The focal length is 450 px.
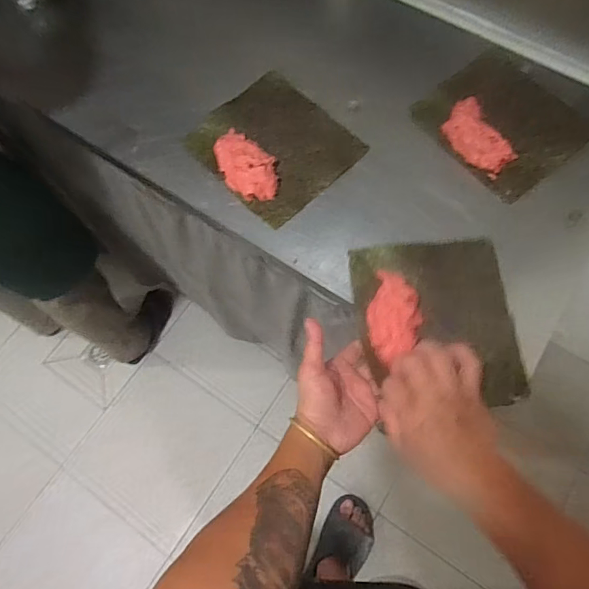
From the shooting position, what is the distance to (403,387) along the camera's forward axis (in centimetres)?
44.0

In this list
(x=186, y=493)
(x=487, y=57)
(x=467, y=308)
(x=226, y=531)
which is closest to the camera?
(x=226, y=531)

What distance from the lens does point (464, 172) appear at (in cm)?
62.5

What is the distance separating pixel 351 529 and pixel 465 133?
97.3cm

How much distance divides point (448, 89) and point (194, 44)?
44.3cm

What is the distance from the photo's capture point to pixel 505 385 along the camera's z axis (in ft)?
1.702

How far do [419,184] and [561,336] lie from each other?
878 millimetres

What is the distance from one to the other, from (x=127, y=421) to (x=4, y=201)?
2.476 feet

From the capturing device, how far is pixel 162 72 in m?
0.773

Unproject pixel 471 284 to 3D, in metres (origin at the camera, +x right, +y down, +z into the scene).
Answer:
(0.219, -0.012, 0.559)

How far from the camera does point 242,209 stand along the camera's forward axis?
59.7 centimetres

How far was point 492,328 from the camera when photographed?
0.539m

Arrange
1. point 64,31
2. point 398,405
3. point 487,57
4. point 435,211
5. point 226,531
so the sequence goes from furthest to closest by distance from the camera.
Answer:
point 64,31, point 487,57, point 435,211, point 398,405, point 226,531

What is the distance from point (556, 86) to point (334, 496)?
3.415ft

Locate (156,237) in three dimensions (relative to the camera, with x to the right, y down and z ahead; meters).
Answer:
(-0.284, -0.116, 0.927)

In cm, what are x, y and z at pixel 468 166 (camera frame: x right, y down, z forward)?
(24.1, -17.7, 62.4)

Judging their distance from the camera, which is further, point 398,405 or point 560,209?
point 560,209

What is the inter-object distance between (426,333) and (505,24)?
553mm

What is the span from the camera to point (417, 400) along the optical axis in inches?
16.57

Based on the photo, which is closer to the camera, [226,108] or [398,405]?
[398,405]

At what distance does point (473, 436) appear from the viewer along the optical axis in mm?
409

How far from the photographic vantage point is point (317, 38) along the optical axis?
2.738 ft
